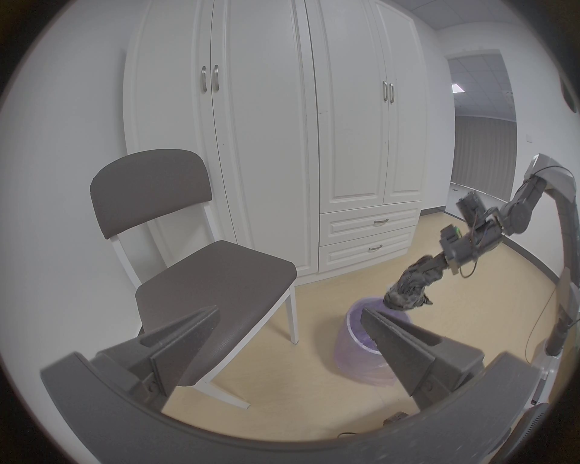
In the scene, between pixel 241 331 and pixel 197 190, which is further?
pixel 197 190

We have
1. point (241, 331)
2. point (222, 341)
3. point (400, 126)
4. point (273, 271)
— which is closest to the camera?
point (222, 341)

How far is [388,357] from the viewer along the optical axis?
0.060m

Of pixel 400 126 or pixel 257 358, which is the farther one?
pixel 400 126

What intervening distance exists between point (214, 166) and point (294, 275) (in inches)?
19.24

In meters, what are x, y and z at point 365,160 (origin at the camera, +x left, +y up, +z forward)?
(-0.367, 0.347, 0.662)

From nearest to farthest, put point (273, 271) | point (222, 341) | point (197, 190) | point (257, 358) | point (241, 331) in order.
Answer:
point (222, 341) < point (241, 331) < point (273, 271) < point (197, 190) < point (257, 358)

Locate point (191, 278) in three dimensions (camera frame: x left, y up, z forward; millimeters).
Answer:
(269, -129, 384)

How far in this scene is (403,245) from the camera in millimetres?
1000

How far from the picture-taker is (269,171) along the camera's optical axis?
597mm

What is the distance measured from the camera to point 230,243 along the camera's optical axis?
55.5 cm

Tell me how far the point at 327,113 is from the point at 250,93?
1.028 ft

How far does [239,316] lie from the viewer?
28.3 centimetres

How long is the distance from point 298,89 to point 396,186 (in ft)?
2.325

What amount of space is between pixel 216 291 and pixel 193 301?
5.9 cm

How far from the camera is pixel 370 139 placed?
24.40 inches

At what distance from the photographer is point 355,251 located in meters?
0.894

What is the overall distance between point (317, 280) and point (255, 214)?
0.563 metres

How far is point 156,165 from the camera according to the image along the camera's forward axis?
36.0 centimetres

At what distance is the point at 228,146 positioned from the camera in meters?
0.519

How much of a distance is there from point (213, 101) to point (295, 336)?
95.0cm

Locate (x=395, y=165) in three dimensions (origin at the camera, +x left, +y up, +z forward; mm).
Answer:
(-578, 365, 706)

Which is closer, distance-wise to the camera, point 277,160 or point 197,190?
point 197,190
